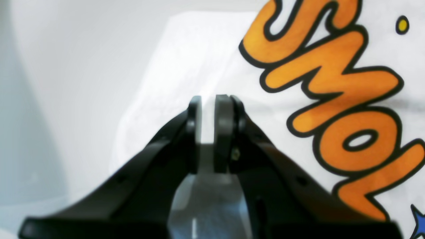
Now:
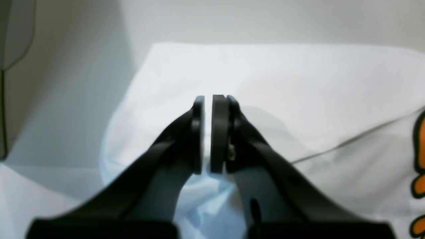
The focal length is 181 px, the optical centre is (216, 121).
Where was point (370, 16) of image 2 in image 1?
out of view
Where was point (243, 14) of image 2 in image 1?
out of view
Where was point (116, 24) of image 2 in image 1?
[0, 34]
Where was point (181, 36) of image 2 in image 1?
[78, 34]
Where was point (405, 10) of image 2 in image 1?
out of view
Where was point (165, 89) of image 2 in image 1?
[73, 99]
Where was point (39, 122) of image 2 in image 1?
out of view
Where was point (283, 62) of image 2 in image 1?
[191, 42]
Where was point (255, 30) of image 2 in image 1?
[156, 12]
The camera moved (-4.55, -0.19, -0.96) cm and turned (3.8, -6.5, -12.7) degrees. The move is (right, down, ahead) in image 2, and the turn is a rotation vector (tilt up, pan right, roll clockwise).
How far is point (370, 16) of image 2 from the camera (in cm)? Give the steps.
Same point in image 1: out of view, so can't triangulate
Estimated depth ≈ 13.8 cm
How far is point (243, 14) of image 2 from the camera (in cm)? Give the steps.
Same point in image 1: out of view, so can't triangulate
Estimated depth ≈ 16.0 cm
